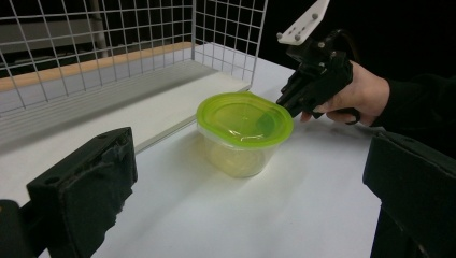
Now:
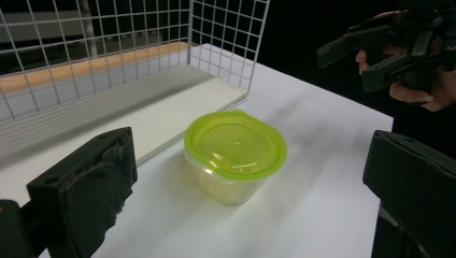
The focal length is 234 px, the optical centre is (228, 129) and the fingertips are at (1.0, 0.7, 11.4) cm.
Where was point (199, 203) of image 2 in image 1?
[210, 176]
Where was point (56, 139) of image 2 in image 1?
[63, 125]
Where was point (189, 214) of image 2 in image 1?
[200, 187]
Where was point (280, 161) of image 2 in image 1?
[287, 131]
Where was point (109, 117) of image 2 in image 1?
[115, 106]
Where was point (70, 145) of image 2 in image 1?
[77, 131]
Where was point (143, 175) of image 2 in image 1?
[153, 156]
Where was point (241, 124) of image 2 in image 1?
[248, 103]
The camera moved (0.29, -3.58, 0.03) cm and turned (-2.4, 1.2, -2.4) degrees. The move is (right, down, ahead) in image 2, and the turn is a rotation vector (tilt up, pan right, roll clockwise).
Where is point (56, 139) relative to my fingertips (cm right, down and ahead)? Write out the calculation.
Same point in image 1: (63, 125)
Lens distortion: small
Corrected for the turn = (63, 125) rotated by (2.4, -1.2, 2.4) degrees = (56, 108)
Disparity in y = 108 − 139 = -31 px
Pixels from centre = 108 − 129 = -21 px
Depth = (focal length × move down − pixels from centre × move ahead) / disparity = (234 × (-3.58) − (-21) × 0.03) / (-31) = (-837.72 − (-0.63)) / (-31) = -837.09 / (-31) = 27.0 cm
Right of the camera ≈ -20.0 cm
Down from the camera ≈ 1.2 cm
From the fingertips = (right, down, depth) − fingertips = (-20.0, 1.2, 27.0) − (1.0, 0.7, 11.4) = (-21.0, 0.5, 15.6) cm
Would the fingertips close on that exact spot? no
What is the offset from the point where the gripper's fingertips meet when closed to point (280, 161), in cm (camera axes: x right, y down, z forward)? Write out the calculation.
Same point in image 1: (287, 131)
Lens distortion: small
Corrected for the turn = (287, 131) rotated by (2.4, -1.2, 2.4) degrees = (282, 124)
Disparity in y = 124 − 161 = -37 px
Pixels from centre = 124 − 129 = -5 px
Depth = (focal length × move down − pixels from centre × move ahead) / disparity = (234 × (-3.58) − (-5) × 0.03) / (-37) = (-837.72 − (-0.15)) / (-37) = -837.57 / (-37) = 22.6 cm
Right of the camera = (x − centre x) × depth / focal length = (280 − 228) × 22.6 / 234 = 5.0 cm
Down from the camera = (y − centre y) × depth / focal length = (161 − 129) × 22.6 / 234 = 3.1 cm
From the fingertips = (right, down, depth) − fingertips = (5.0, 3.1, 22.6) − (1.0, 0.7, 11.4) = (4.0, 2.4, 11.2) cm
Would the fingertips close on that exact spot? no
